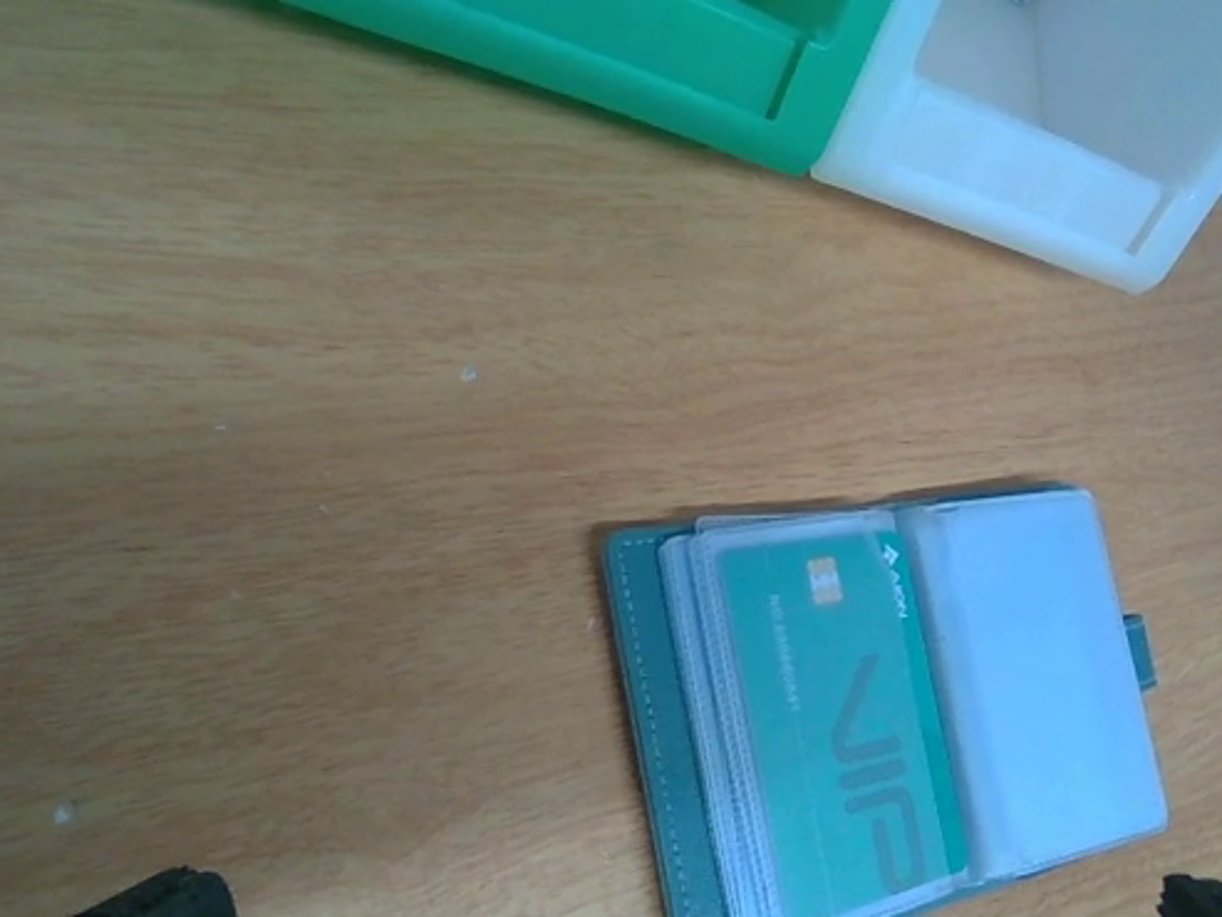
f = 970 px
<question>how long the teal card in real life</question>
<answer>3.4 in.</answer>
<question>How far back from the lens is the teal card?</question>
<answer>9.0 in.</answer>
